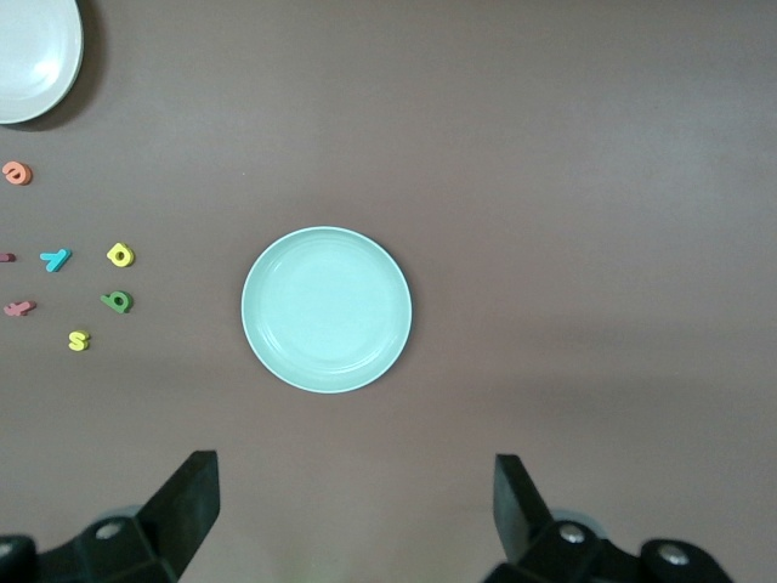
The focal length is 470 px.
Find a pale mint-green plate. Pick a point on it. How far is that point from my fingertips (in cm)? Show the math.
Where the fingertips would meet: pixel (360, 464), depth: about 16.4 cm
Pale mint-green plate: pixel (328, 309), depth: about 56.6 cm
Ahead = object depth - fingertip depth = 56.6 - 16.4 = 40.2 cm
Right of the fingertips: about -6.5 cm
Down from the fingertips: about -4.1 cm
Straight-line distance = sqrt(ahead^2 + right^2 + down^2) = sqrt(40.2^2 + (-6.5)^2 + (-4.1)^2) = 40.9 cm
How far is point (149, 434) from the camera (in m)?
0.609
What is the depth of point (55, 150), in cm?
54.7
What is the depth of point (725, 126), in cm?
51.7
